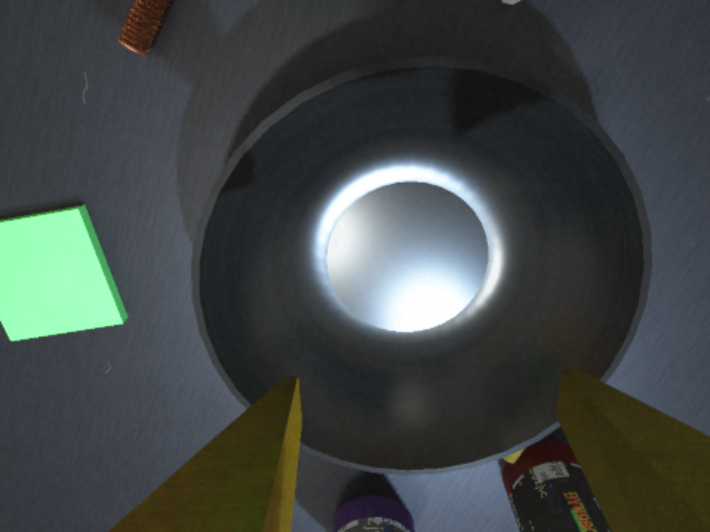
<question>The surface at [451, 102] from the bowl at [421, 261], distance?
a. 4 inches b. 7 inches c. 3 inches</question>
<answer>c. 3 inches</answer>
<question>How much distance separates the camera from the tile at [45, 273]?
a. 9 inches b. 20 inches</question>
<answer>a. 9 inches</answer>
<question>How far off is the bowl at [421, 261] from whoever took this picture?
a. 9 inches b. 6 inches</question>
<answer>a. 9 inches</answer>
<question>What's the camera's distance to the surface at [583, 282]?
a. 8 inches b. 13 inches</question>
<answer>a. 8 inches</answer>
<question>If you measured straight from the tile at [45, 273] to the surface at [169, 40] with a ruler, what would you get?
a. 2 inches b. 5 inches</question>
<answer>b. 5 inches</answer>
<question>I want to know how far the surface at [451, 102] is from the camera.
a. 7 inches b. 4 inches c. 2 inches</question>
<answer>a. 7 inches</answer>
